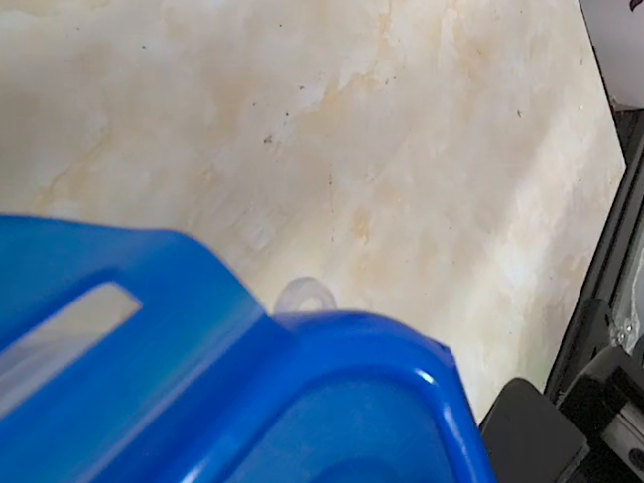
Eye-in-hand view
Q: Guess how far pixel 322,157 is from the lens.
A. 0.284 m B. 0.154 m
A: A. 0.284 m
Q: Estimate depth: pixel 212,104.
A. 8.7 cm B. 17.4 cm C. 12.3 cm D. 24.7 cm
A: D. 24.7 cm
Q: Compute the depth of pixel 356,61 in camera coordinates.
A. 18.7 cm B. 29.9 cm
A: B. 29.9 cm
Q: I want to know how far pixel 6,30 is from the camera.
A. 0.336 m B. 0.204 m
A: B. 0.204 m
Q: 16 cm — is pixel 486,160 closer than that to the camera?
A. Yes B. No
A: B. No
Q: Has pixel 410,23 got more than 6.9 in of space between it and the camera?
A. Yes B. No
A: A. Yes
